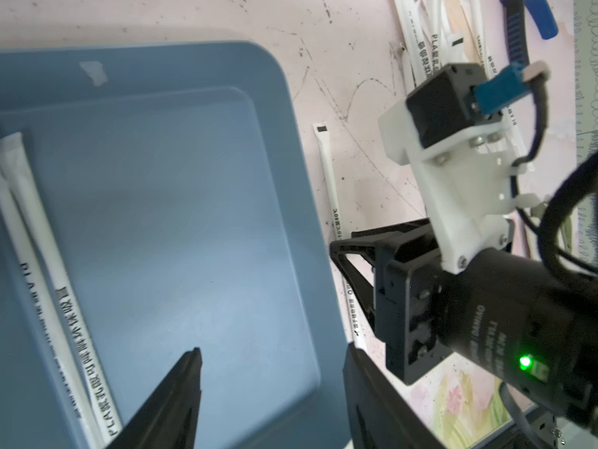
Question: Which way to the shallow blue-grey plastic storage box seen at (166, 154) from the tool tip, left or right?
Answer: left

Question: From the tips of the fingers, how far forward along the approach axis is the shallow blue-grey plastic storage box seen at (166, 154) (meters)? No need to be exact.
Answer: 0.11 meters

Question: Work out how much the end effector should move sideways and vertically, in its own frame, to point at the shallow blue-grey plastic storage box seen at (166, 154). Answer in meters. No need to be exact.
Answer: left 0.07 meters, up 0.04 meters

